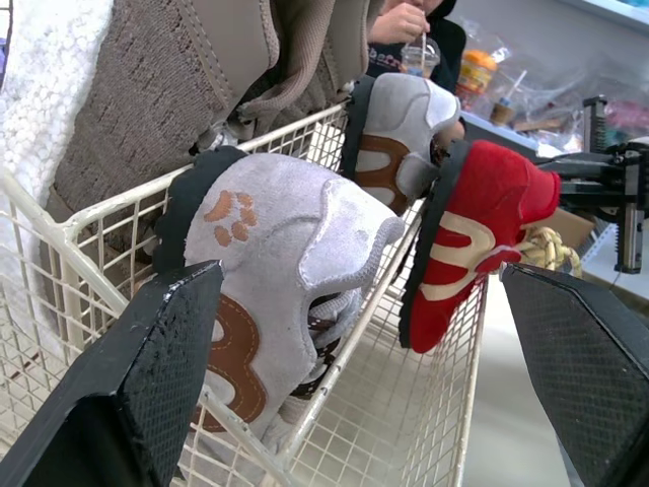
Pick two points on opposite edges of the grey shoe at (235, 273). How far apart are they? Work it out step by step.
True span ≈ 7.3 cm
Endpoints: (156, 229), (343, 334)
Span in pixels = √((343 − 156)² + (334 − 229)²) = 214 px
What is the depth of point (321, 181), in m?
0.125
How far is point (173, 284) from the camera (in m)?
0.075
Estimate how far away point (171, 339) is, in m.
0.070
